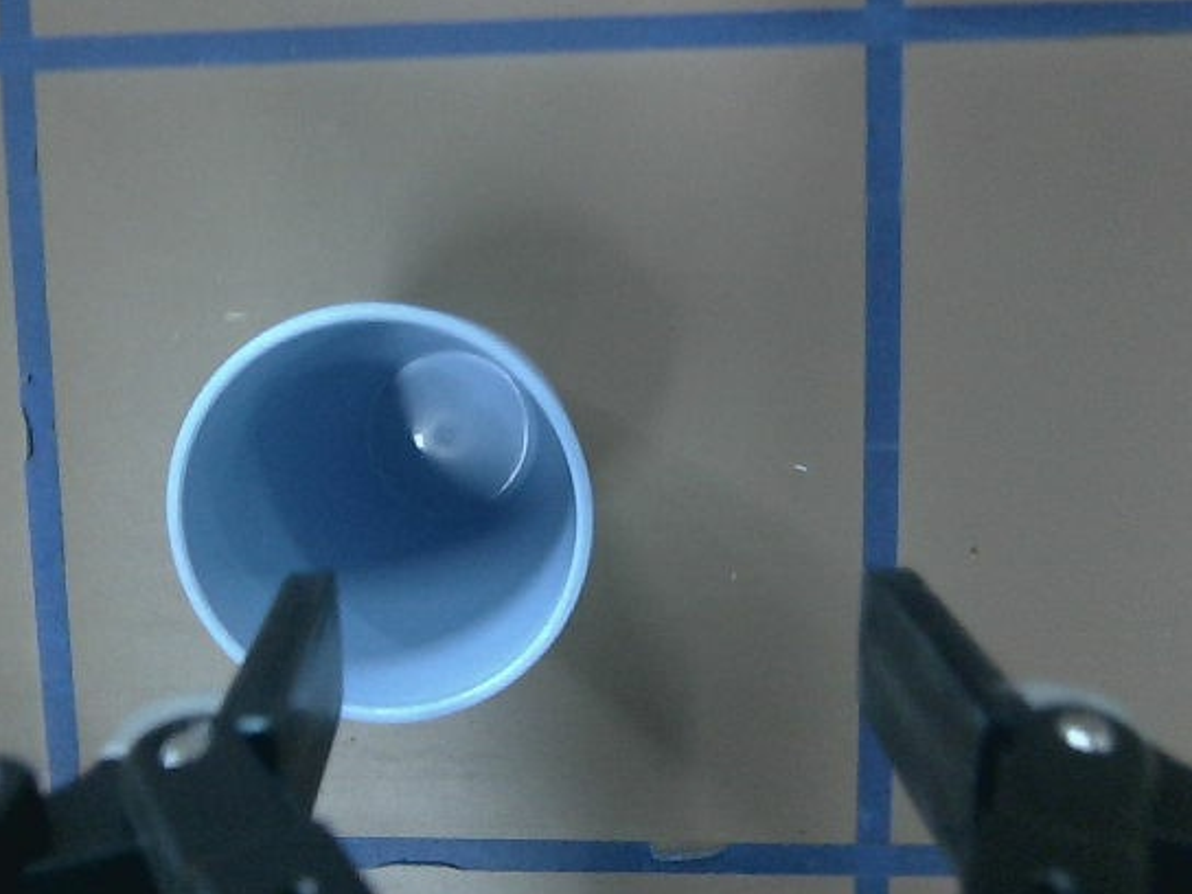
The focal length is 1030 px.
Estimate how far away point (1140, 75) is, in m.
0.269
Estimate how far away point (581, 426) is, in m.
0.286
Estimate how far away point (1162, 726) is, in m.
0.286
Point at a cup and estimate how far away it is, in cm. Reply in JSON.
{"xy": [380, 443], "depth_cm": 28.9}
